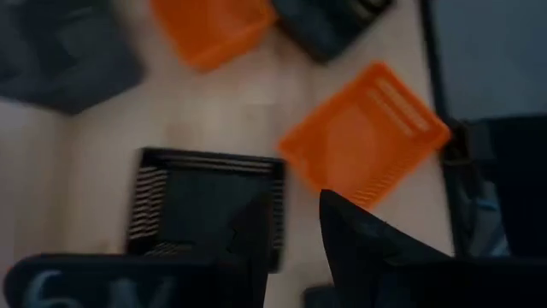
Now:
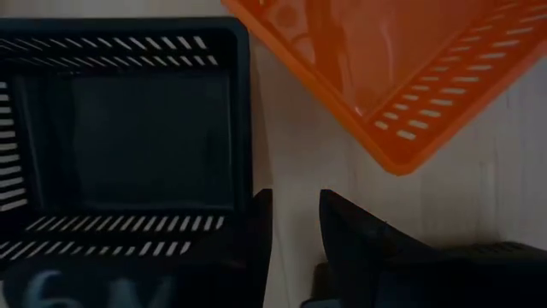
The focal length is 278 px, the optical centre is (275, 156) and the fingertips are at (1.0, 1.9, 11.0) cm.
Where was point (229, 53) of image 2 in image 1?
[278, 170]
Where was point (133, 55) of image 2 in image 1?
[231, 166]
